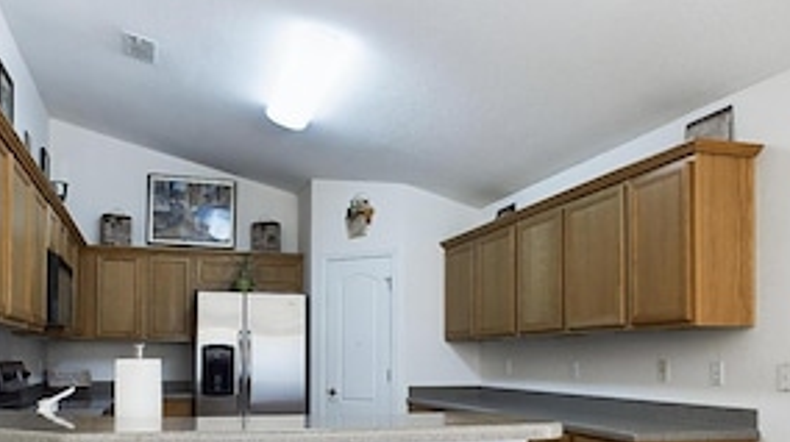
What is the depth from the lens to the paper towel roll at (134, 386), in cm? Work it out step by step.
Opposite edges: (137, 355), (137, 424)
True size across the view ≈ 17.1 cm
Size in the image = 424 − 355 = 69 px
Focal length ≈ 760 px
Depth = focal length × true size ÷ size in the image = 760 × 17.1 ÷ 69 = 188.3 cm
